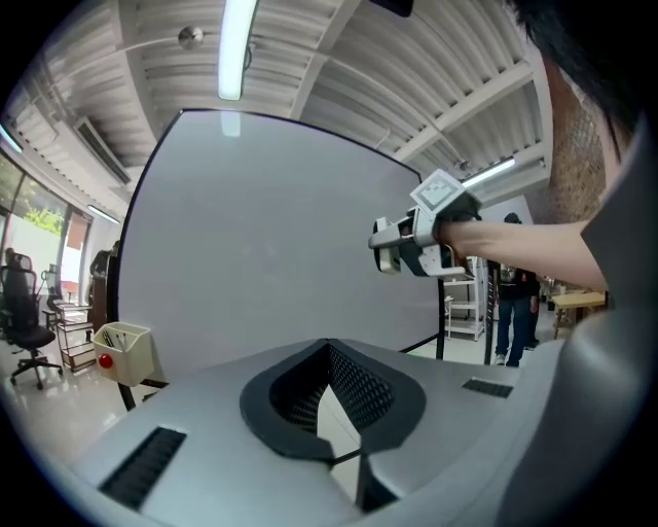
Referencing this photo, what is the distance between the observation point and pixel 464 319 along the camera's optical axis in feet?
10.15

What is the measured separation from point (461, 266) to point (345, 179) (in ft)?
1.52

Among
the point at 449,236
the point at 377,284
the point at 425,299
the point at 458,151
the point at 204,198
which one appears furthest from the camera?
the point at 458,151

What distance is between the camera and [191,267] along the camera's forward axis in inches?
11.37

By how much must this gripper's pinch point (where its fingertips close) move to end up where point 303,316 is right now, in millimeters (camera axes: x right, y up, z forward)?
(-75, -87, 275)

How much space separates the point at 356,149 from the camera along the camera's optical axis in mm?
568

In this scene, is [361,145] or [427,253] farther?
[361,145]

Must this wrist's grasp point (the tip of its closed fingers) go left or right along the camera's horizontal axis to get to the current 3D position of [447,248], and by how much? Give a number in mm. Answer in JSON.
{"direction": "right", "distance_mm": 179}

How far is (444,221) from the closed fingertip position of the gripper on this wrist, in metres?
0.24

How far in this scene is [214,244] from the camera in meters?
0.32

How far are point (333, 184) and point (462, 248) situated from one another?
0.43 m

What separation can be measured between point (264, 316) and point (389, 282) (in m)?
0.41

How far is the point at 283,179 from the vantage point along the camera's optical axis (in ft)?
1.37

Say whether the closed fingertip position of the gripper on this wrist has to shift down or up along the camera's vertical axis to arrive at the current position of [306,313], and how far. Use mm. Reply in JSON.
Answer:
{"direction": "down", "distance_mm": 79}

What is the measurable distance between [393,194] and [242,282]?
65.6 centimetres

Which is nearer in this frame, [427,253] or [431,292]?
[427,253]

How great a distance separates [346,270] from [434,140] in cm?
221.0

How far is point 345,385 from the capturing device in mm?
78

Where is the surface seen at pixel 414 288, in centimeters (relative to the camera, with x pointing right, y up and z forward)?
(34.7, -10.7, 58.0)

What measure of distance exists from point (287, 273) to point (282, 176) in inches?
11.38

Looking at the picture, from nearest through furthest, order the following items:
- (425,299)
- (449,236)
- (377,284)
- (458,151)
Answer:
(449,236) < (377,284) < (425,299) < (458,151)

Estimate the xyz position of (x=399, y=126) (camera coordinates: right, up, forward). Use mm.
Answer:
(859, 1684, 1445)

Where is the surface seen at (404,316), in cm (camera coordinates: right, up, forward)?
(28.4, -20.5, 53.7)

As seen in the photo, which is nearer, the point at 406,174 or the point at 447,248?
the point at 447,248

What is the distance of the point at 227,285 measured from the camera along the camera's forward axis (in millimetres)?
319

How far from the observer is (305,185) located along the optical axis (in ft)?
1.46

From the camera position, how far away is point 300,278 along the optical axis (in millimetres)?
397
